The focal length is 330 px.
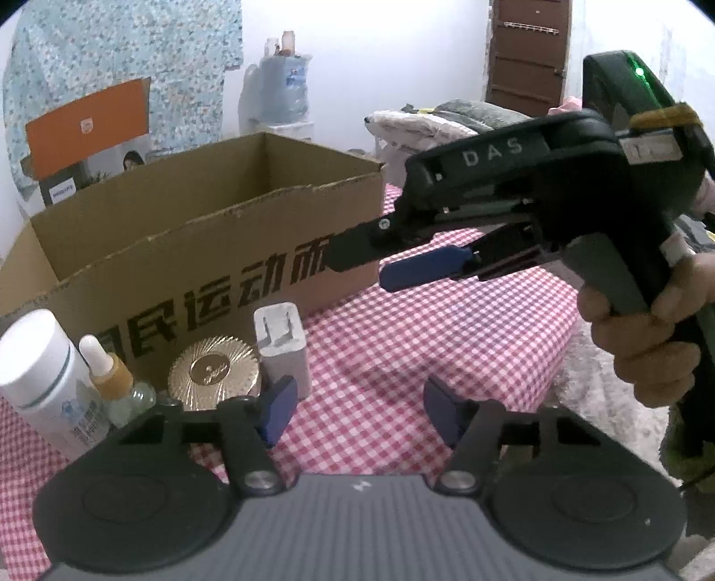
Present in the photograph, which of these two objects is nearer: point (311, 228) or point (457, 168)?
point (457, 168)

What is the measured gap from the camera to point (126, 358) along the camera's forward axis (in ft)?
0.588

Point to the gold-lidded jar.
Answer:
[215, 373]

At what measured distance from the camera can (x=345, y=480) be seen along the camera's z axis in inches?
2.47

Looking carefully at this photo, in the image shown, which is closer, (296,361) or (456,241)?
(296,361)

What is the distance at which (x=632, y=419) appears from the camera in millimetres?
199

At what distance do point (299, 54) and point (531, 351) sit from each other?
1.949 metres

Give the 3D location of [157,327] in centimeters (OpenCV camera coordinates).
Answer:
(-12.8, 1.3, 18.6)

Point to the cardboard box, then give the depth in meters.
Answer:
(192, 250), 0.177 meters

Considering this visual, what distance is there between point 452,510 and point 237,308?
20.2 centimetres

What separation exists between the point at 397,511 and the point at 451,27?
9.897ft

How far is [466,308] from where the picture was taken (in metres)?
0.290

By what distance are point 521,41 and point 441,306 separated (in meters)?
3.142

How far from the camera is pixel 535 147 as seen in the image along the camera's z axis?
3.80 inches

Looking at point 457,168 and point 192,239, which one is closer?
point 457,168

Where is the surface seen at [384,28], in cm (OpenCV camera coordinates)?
(17.4, -186.9, 167.0)

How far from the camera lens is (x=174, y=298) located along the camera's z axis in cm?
18.6

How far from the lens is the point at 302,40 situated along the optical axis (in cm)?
147.8

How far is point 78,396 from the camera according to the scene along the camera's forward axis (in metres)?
0.117
